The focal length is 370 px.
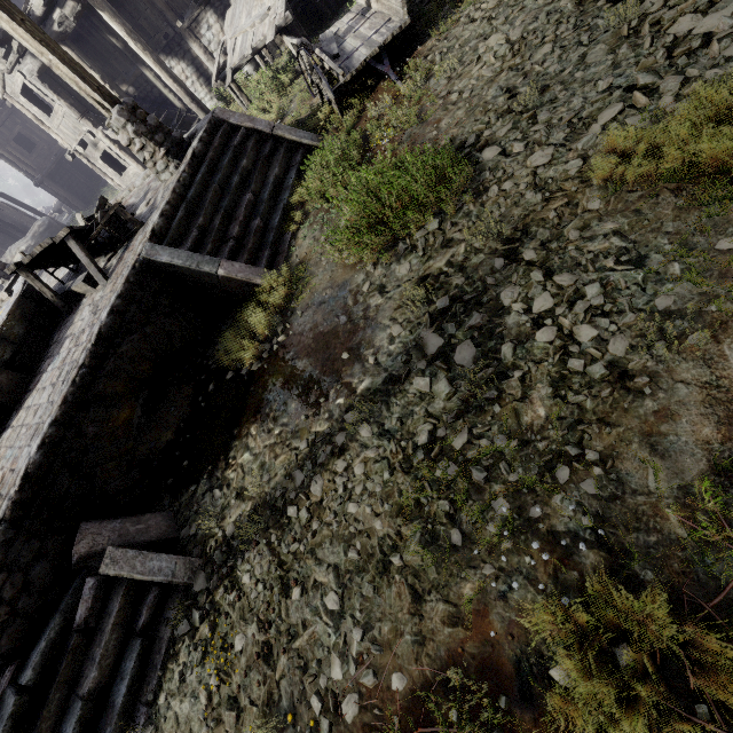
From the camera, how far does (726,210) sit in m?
2.77

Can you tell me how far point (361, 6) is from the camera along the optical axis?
26.9 ft

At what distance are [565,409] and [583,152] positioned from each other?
2820 mm

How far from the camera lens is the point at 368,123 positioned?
274 inches

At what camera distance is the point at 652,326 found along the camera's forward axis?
9.04 feet

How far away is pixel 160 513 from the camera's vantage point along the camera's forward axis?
16.7ft

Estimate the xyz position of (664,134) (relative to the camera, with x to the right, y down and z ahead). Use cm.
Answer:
(259, -202, 319)

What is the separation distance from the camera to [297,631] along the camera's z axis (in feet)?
10.9

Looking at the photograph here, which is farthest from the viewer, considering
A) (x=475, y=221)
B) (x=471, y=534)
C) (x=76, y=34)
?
(x=76, y=34)

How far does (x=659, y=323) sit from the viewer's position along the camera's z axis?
2688 mm

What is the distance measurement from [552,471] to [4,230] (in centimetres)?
3912

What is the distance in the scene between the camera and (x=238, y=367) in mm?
5789

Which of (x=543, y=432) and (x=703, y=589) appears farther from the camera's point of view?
(x=543, y=432)

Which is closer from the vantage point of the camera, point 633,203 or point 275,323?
point 633,203

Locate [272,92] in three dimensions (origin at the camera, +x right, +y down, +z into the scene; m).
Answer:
(-2.70, -7.85, 10.48)

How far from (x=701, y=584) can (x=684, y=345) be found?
1.51m

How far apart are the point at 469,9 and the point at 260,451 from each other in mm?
8346

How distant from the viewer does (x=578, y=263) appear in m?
3.31

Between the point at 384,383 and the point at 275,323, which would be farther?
the point at 275,323

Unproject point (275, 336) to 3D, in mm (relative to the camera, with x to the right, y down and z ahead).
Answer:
(-1384, -461, 5570)

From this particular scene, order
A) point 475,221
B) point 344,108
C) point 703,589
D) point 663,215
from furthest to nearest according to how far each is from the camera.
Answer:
point 344,108 → point 475,221 → point 663,215 → point 703,589

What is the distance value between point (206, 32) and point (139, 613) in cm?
1737

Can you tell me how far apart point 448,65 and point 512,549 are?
7.29 metres
